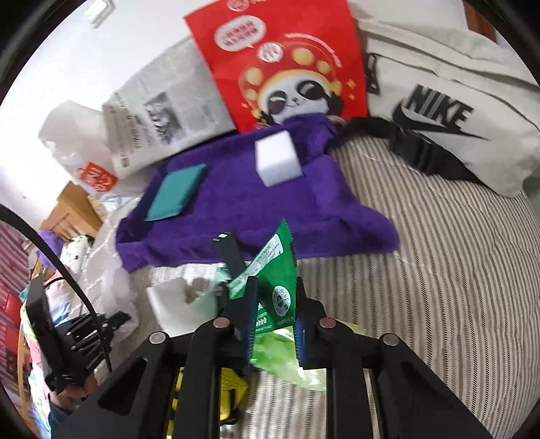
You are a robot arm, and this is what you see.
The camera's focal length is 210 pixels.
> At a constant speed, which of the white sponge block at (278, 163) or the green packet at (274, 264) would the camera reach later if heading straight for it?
the white sponge block
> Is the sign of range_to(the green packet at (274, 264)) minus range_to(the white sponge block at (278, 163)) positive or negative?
negative
